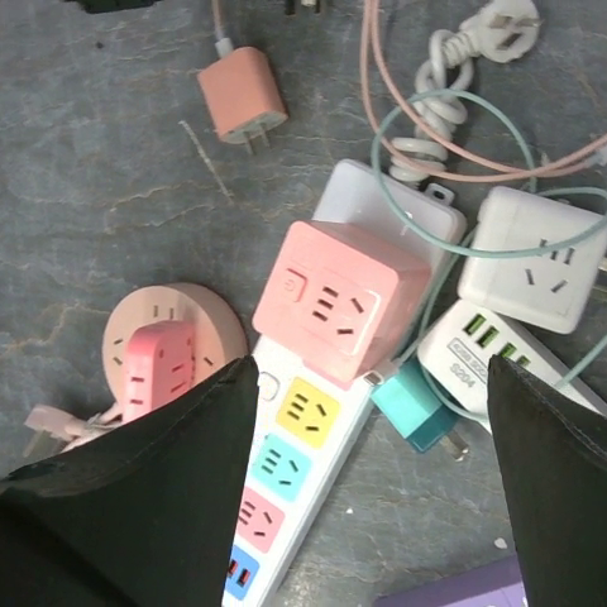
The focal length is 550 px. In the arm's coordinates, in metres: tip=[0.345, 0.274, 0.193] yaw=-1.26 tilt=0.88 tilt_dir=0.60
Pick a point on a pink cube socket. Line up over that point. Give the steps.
Pink cube socket: pixel (340, 302)
Going straight down, the gripper lands at: (468, 321)
Gap right in the image ≈ -0.048 m
Gap up in the image ≈ 0.013 m
Image right, in the arm's axes = (cos(yaw), sin(yaw)) = (cos(-1.26), sin(-1.26)) = (0.306, -0.952)
Image up, in the arm's axes = (-sin(yaw), cos(yaw)) = (0.952, 0.306)
Move = gap right × image right + gap up × image up = -0.048 × (0.306, -0.952) + 0.013 × (0.952, 0.306) = (-0.002, 0.050) m
Target = tip + move = (0.345, 0.274) + (-0.002, 0.050) = (0.343, 0.324) m
Length of the move = √((-0.002)² + 0.050²) = 0.050 m
Lined up before the move (within 0.02 m)? 0.050 ≥ 0.02, so no
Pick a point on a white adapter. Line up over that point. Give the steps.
White adapter: pixel (538, 263)
Going straight down, the gripper lands at: (468, 321)
Gap right in the image ≈ 0.037 m
Gap up in the image ≈ 0.030 m
Image right, in the arm's axes = (cos(yaw), sin(yaw)) = (cos(-1.26), sin(-1.26)) = (0.306, -0.952)
Image up, in the arm's axes = (-sin(yaw), cos(yaw)) = (0.952, 0.306)
Move = gap right × image right + gap up × image up = 0.037 × (0.306, -0.952) + 0.030 × (0.952, 0.306) = (0.040, -0.026) m
Target = tip + move = (0.345, 0.274) + (0.040, -0.026) = (0.385, 0.248) m
Length of the move = √(0.040² + (-0.026)²) = 0.048 m
Lined up before the move (within 0.02 m)? 0.048 ≥ 0.02, so no
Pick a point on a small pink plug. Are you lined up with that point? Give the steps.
Small pink plug: pixel (240, 92)
Going straight down, the gripper lands at: (468, 321)
Gap right in the image ≈ -0.137 m
Gap up in the image ≈ 0.135 m
Image right, in the arm's axes = (cos(yaw), sin(yaw)) = (cos(-1.26), sin(-1.26)) = (0.306, -0.952)
Image up, in the arm's axes = (-sin(yaw), cos(yaw)) = (0.952, 0.306)
Move = gap right × image right + gap up × image up = -0.137 × (0.306, -0.952) + 0.135 × (0.952, 0.306) = (0.087, 0.172) m
Target = tip + move = (0.345, 0.274) + (0.087, 0.172) = (0.432, 0.446) m
Length of the move = √(0.087² + 0.172²) = 0.193 m
Lined up (within 0.02 m)? 0.193 ≥ 0.02, so no
